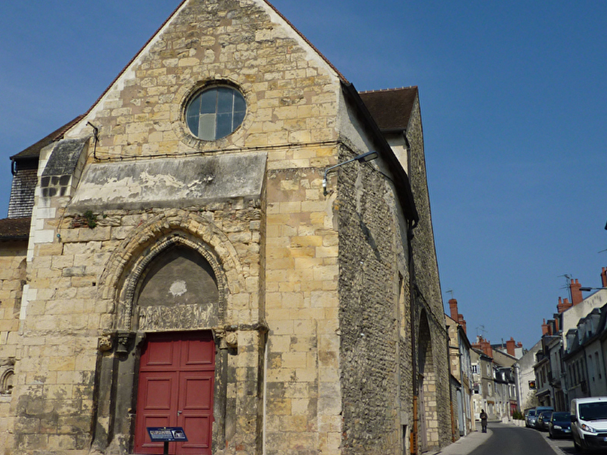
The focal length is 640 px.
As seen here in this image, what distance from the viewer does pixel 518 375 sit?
204ft

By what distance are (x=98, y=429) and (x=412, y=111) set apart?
41.8ft

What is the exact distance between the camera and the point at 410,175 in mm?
17385

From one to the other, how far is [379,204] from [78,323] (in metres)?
6.16

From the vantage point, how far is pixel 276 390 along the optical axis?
9925 mm

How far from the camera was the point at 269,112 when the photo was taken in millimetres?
11410

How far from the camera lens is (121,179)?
11429 mm

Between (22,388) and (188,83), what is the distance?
6.07 m

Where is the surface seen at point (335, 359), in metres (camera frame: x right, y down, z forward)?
(0.49, 2.03, 9.87)

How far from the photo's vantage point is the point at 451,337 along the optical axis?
31.9 meters

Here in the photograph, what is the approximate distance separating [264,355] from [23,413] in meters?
4.09

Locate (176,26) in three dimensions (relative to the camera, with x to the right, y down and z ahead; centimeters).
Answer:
(-246, -388, 1225)

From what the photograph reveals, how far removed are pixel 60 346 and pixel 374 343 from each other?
5443 mm

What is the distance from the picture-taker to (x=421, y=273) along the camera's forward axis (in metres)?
18.6

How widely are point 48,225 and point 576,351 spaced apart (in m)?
30.9

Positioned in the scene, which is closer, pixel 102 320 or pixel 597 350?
pixel 102 320

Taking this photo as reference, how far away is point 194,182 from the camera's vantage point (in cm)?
1099

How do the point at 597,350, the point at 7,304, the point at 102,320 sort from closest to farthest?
1. the point at 102,320
2. the point at 7,304
3. the point at 597,350

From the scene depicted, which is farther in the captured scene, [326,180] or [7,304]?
[7,304]

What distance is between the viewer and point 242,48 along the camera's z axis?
38.8 ft

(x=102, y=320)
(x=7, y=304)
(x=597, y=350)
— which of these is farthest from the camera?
(x=597, y=350)

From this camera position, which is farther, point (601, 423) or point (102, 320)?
point (601, 423)

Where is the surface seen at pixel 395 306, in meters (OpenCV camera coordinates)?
(1.89, 1.64, 13.23)
